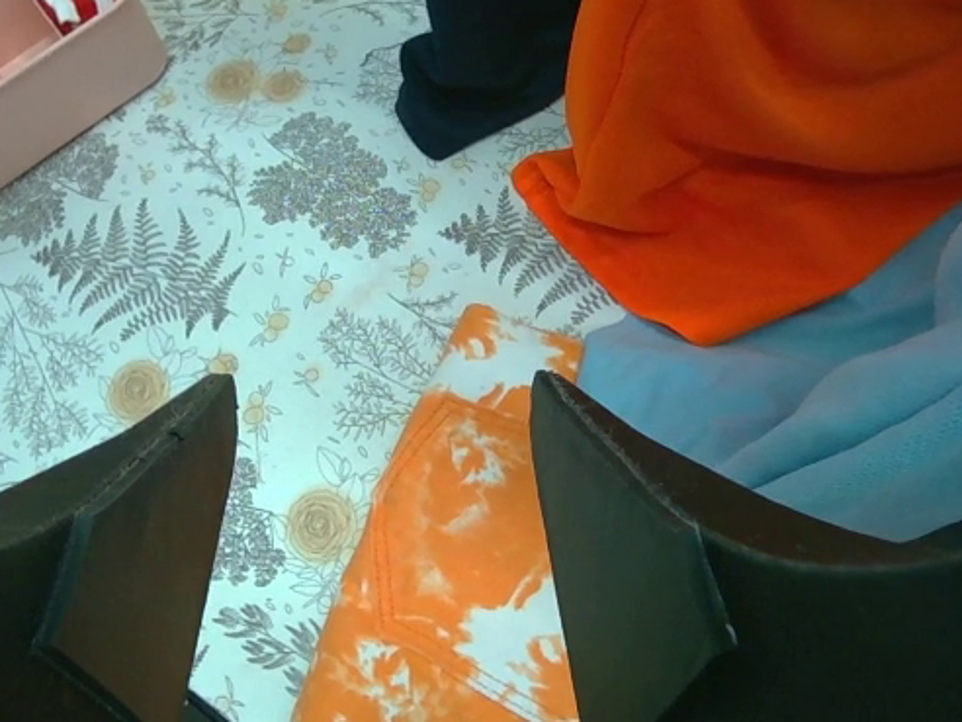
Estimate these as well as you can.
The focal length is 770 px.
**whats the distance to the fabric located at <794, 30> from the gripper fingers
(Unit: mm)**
247 mm away.

